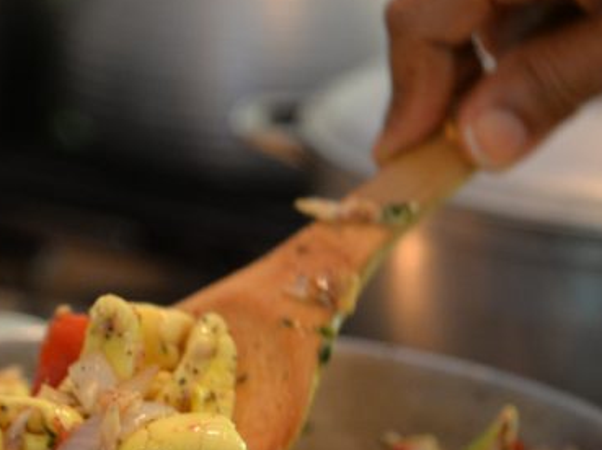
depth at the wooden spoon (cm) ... 73.7
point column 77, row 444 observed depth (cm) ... 66.9
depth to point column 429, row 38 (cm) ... 78.2
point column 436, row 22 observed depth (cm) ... 78.0
